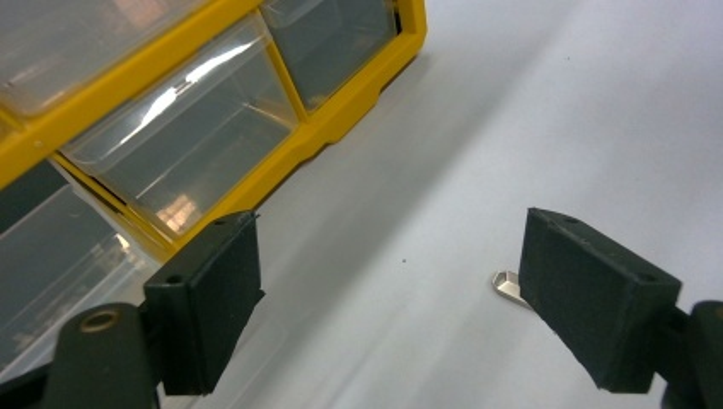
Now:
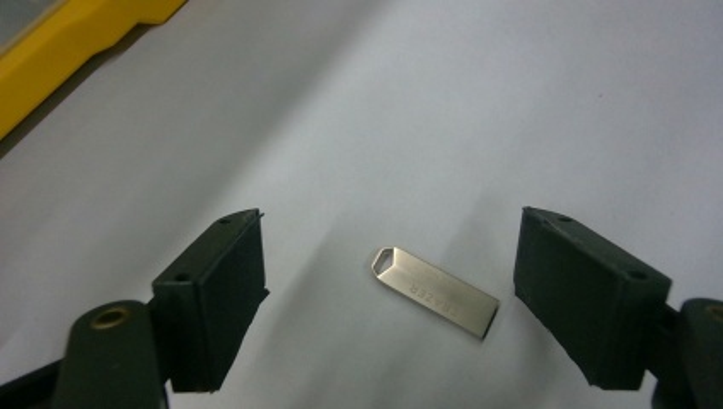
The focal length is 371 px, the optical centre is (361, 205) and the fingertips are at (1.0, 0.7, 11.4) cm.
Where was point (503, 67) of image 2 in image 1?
[567, 163]
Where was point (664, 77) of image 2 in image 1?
[681, 167]
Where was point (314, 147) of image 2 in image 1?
[444, 213]
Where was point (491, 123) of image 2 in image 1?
[563, 197]
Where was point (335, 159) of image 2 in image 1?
[459, 220]
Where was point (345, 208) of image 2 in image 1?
[469, 249]
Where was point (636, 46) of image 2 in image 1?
[659, 148]
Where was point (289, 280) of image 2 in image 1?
[434, 292]
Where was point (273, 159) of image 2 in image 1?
[418, 221]
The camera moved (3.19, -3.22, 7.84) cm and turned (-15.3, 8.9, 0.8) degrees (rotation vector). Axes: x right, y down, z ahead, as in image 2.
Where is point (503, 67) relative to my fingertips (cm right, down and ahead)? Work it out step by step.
In image 1: (567, 163)
Lens distortion: small
Without the rotation = (567, 163) rotated by (15.3, -8.9, -0.8) degrees = (506, 61)
Shift in y = 61 - 67 = -6 px, too small to triangulate
Estimated depth ≈ 14.2 cm
Right of the camera = (x - centre x) * depth / focal length = (503 - 361) * 14.2 / 371 = 5.4 cm
Down from the camera = (y - centre y) * depth / focal length = (67 - 205) * 14.2 / 371 = -5.3 cm
From the fingertips = (right, down, depth) - fingertips = (5.4, -5.3, 14.2) - (1.0, 0.7, 11.4) = (4.4, -6.0, 2.8) cm
Would the fingertips close on that exact spot? no
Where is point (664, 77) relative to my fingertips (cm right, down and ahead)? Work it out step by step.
In image 1: (681, 167)
Lens distortion: small
Without the rotation = (681, 167) rotated by (15.3, -8.9, -0.8) degrees = (606, 68)
Shift in x = 606 - 664 = -58 px
Pixels from centre = 606 - 361 = 245 px
Depth = (focal length * move right - pixels from centre * move ahead) / shift = (371 * 3.19 - 245 * 7.84) / (-58) = (1183.49 - 1920.8) / (-58) = -737.31 / (-58) = 12.7 cm
Right of the camera = (x - centre x) * depth / focal length = (664 - 361) * 12.7 / 371 = 10.4 cm
Down from the camera = (y - centre y) * depth / focal length = (77 - 205) * 12.7 / 371 = -4.4 cm
From the fingertips = (right, down, depth) - fingertips = (10.4, -4.4, 12.7) - (1.0, 0.7, 11.4) = (9.4, -5.1, 1.3) cm
Would the fingertips close on that exact spot? no
